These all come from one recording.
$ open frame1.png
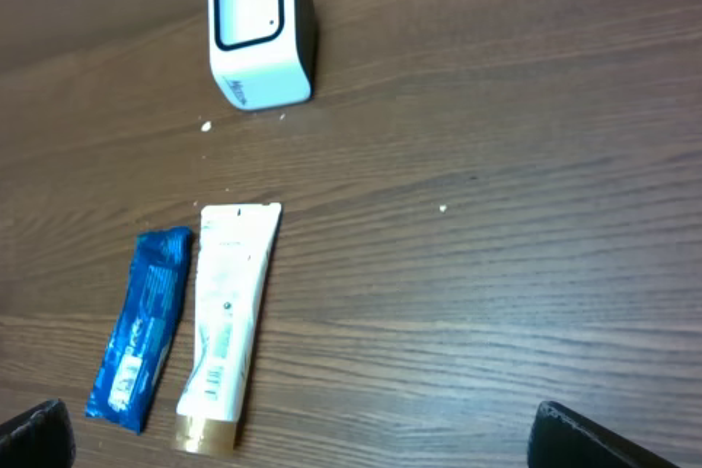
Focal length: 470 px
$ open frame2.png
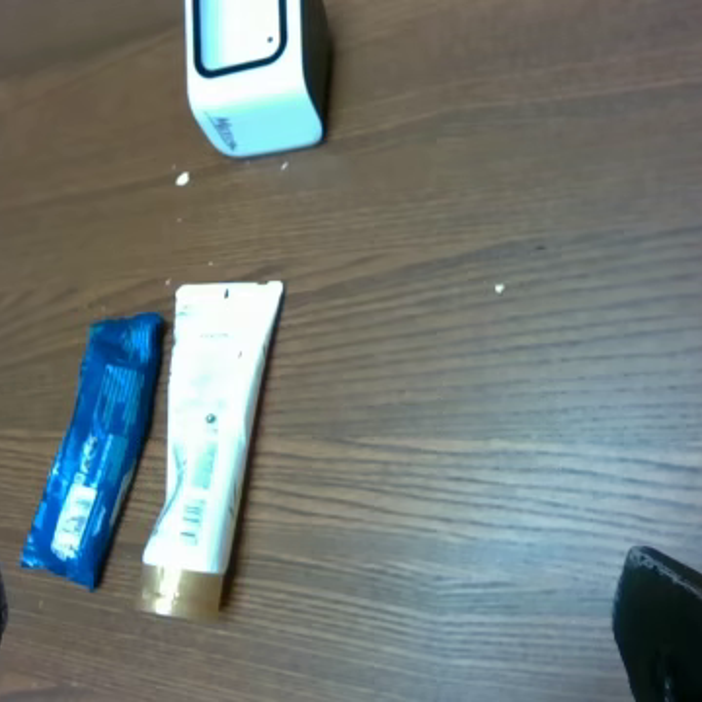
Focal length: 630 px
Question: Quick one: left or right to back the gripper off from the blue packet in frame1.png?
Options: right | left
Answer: right

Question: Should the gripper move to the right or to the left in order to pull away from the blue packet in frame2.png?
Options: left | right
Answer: right

